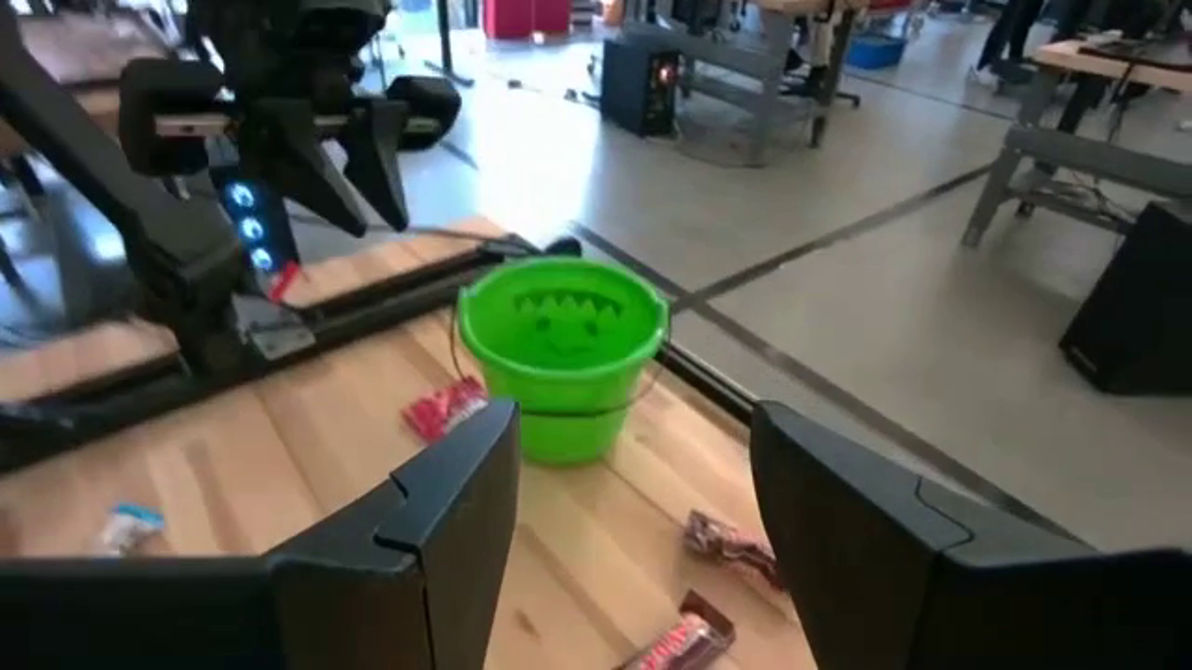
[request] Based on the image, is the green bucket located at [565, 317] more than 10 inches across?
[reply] No.
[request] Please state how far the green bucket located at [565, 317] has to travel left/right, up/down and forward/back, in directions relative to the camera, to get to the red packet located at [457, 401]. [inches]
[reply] 4.1 to the left; 3.1 down; 0.2 forward
